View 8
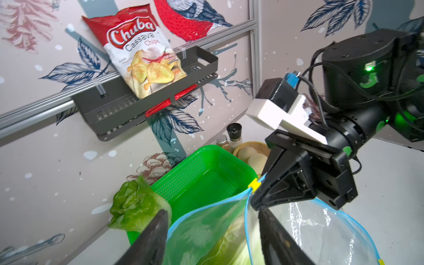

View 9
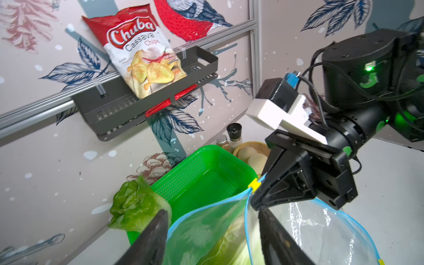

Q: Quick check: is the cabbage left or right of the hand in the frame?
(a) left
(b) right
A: a
